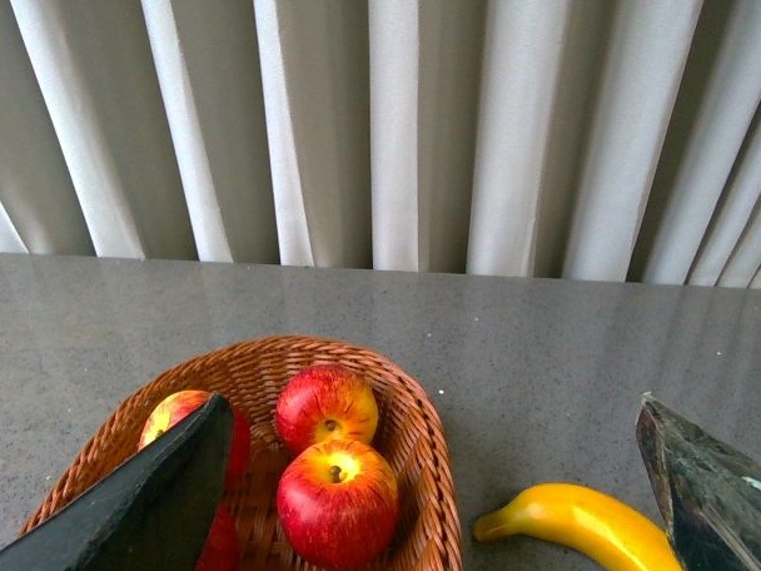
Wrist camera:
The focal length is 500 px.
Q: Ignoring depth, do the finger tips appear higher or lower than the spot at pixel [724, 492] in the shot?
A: The finger tips are higher in the shot.
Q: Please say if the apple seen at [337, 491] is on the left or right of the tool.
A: Left, no doubt.
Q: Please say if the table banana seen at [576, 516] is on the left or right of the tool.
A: Right, no doubt.
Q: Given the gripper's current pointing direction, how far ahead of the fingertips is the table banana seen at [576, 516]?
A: Approx. 13.7 cm.
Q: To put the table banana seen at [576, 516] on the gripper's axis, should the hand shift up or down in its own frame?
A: Move the gripper down.
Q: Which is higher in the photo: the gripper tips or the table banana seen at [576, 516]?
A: In the photo, the gripper tips appear higher than the table banana seen at [576, 516].
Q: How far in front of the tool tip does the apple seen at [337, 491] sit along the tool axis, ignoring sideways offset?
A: About 10.9 cm.
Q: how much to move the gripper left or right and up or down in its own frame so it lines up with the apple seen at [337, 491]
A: Move 3.5 cm left and 15.4 cm down.
